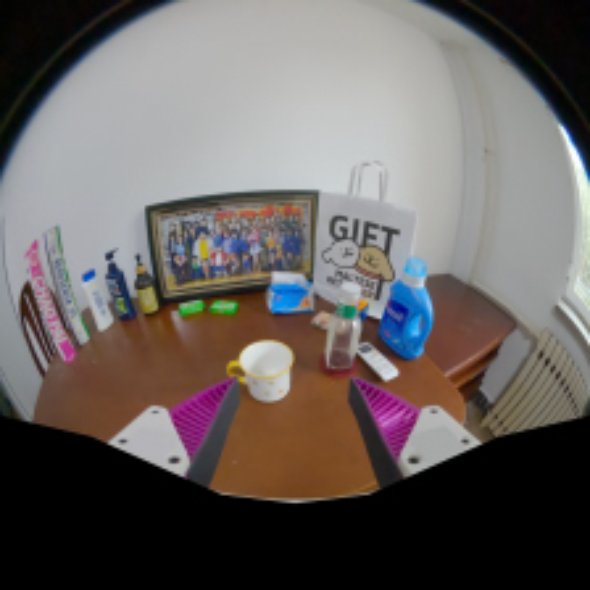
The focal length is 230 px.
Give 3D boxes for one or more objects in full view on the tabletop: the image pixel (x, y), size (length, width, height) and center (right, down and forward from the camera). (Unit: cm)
white mug: [264, 364]; [14.0, 9.3, 8.7]; [-7.5, 15.5, 42.7] cm

